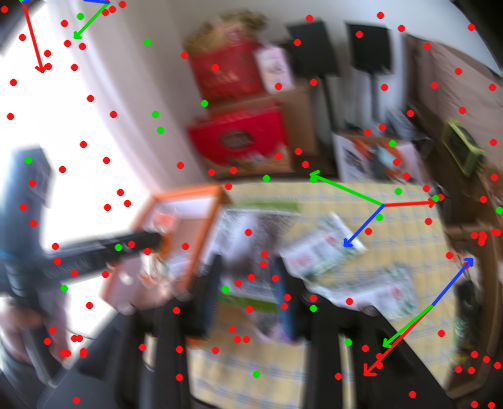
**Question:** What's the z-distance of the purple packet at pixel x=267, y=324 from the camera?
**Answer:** 8.2 inches.

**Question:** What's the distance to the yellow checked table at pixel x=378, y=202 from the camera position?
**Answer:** 11.2 inches.

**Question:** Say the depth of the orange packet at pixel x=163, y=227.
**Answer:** 7.3 inches.

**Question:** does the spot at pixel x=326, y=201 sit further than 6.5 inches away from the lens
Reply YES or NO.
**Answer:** YES.

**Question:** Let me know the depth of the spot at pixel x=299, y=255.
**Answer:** 10.2 inches.

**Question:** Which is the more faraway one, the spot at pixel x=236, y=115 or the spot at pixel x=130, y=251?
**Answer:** The spot at pixel x=236, y=115.

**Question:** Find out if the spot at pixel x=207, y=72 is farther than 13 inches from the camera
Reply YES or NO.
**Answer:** YES.

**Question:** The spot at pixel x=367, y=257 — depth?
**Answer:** 9.2 inches.

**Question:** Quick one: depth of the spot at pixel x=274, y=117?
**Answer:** 21.1 inches.

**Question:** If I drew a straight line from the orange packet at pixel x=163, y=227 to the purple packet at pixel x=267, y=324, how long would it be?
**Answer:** 6.7 inches.

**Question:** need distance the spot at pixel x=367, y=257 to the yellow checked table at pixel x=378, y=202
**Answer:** 4.4 inches.

